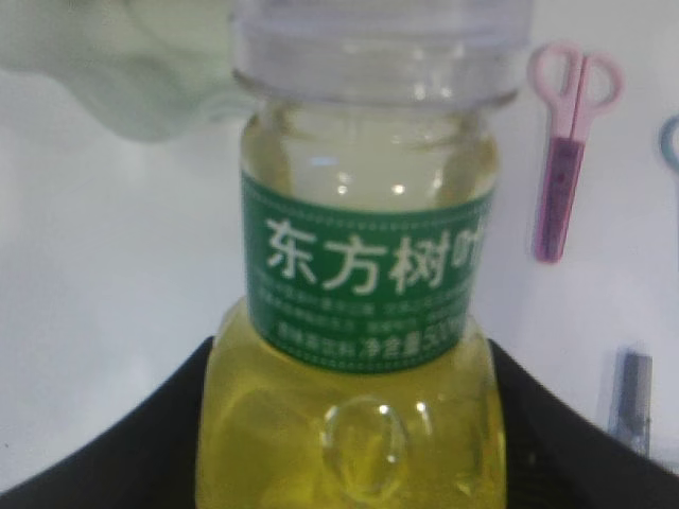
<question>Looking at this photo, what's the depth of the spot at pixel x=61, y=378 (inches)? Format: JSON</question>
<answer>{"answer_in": 10.1}</answer>
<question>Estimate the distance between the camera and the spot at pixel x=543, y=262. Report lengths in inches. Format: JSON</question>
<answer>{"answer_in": 11.2}</answer>
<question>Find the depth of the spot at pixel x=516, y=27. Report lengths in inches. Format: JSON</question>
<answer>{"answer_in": 12.0}</answer>
